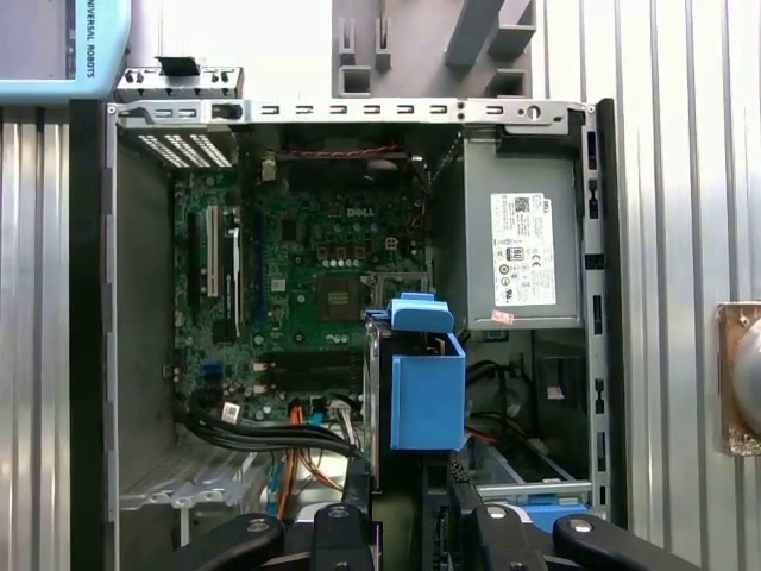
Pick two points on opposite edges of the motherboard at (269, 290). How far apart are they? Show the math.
True size ≈ 21.7 cm
Endpoints: (175, 290), (401, 291)
Apparent size = √((401 − 175)² + (291 − 290)²) = 226 px
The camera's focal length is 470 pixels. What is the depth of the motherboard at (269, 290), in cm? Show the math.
Distance = focal length × true size / apparent size = 470 × 21.7 / 226 = 45.1 cm
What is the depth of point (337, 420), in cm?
42.7
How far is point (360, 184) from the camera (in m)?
0.39
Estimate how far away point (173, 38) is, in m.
0.48
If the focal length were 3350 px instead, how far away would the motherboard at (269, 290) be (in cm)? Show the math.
Distance = focal length × true size / apparent size = 3350 × 21.7 / 226 = 321.7 cm
